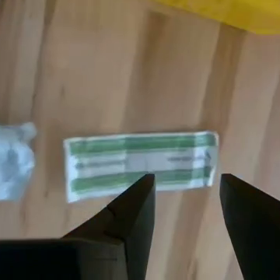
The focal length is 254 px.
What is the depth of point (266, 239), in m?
0.07
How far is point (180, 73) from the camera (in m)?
0.14
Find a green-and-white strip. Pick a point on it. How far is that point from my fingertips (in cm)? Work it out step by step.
Where the fingertips would meet: at (191, 183), depth: about 10.9 cm
Green-and-white strip: at (140, 165), depth: about 14.6 cm
Forward = object depth - fingertip depth = 14.6 - 10.9 = 3.7 cm
Right of the fingertips: about -2.6 cm
Down from the fingertips: about -0.4 cm
Straight-line distance = sqrt(forward^2 + right^2 + down^2) = sqrt(3.7^2 + (-2.6)^2 + (-0.4)^2) = 4.5 cm
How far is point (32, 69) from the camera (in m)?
0.12
